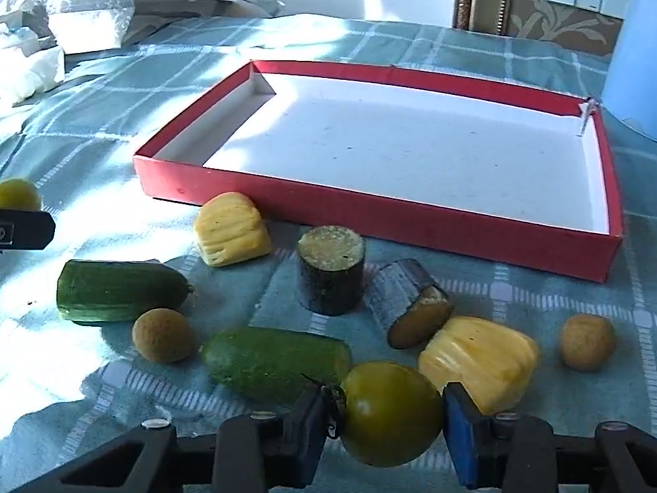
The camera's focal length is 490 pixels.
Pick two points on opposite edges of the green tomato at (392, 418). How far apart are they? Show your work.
Real size ≈ 2.9 cm
Opposite edges: (392, 362), (392, 466)
Size in pixels = 466 − 362 = 104 px
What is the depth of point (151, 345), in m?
0.211
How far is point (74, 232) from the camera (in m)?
0.289
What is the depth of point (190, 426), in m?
0.199
